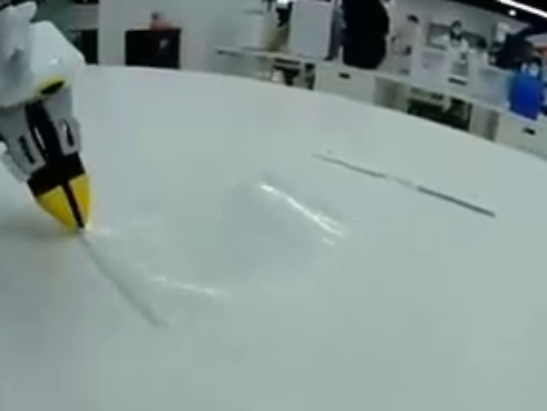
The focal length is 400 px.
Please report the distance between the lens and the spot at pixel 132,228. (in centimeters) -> 34.2 centimeters
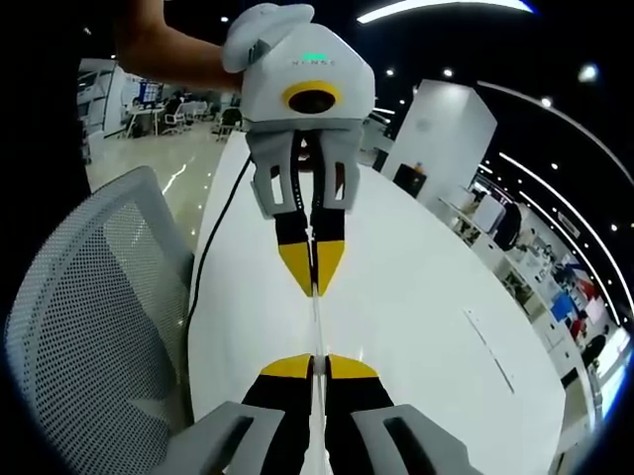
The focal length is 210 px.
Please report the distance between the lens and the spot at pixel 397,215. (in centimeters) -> 72.3 centimeters
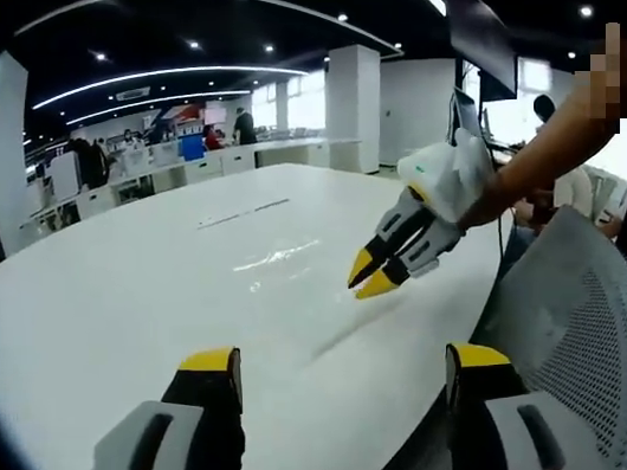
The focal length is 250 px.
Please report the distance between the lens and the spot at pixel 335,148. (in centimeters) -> 382.7 centimeters
